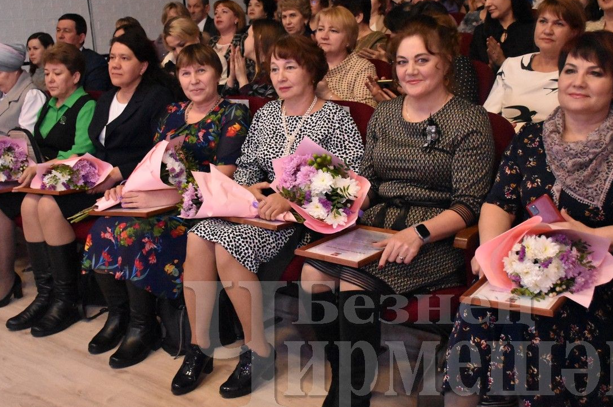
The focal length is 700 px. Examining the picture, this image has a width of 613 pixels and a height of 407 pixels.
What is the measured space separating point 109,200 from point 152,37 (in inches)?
191

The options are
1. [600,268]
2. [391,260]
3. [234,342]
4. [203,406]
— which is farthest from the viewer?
[234,342]

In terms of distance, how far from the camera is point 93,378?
9.08 feet

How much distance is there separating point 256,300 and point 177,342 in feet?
1.85

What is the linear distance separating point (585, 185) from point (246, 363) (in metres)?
1.36

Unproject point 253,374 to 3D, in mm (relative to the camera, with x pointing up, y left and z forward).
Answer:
(-642, 199, 2630)

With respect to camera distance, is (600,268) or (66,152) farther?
(66,152)

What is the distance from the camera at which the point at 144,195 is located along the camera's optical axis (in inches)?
111

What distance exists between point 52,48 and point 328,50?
1.39 m

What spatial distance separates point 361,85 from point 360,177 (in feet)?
4.00

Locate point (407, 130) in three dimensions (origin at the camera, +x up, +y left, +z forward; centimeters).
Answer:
(25, -35, 241)

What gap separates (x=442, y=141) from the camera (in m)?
2.32

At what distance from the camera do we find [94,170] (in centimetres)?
317

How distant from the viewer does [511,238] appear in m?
1.85

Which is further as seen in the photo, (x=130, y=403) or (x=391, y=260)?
(x=130, y=403)

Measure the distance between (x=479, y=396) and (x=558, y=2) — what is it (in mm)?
1619

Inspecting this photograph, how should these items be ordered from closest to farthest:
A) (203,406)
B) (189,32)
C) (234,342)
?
(203,406) < (234,342) < (189,32)

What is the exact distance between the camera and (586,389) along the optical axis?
6.13 feet

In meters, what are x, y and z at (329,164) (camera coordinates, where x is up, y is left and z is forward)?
(0.13, -0.07, 2.29)

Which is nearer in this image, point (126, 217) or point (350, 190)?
point (350, 190)

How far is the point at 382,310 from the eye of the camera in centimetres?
222

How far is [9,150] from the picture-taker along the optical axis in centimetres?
332

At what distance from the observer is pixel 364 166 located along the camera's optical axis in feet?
8.33
